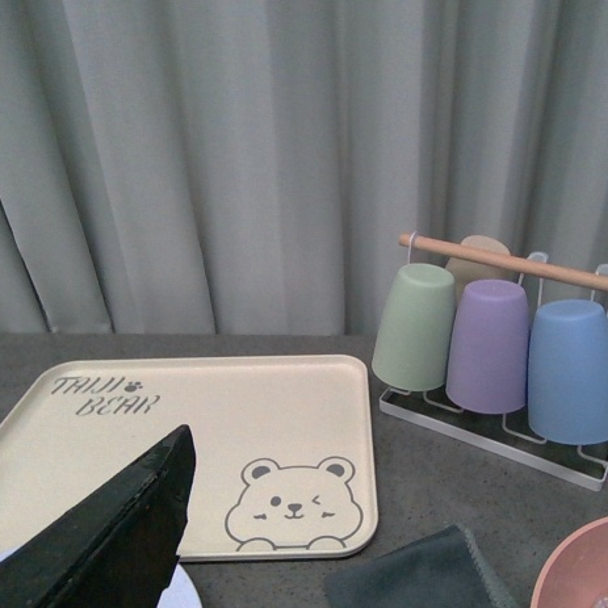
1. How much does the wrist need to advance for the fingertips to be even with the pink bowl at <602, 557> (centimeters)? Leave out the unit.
13.0
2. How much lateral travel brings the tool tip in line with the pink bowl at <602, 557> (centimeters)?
14.4 right
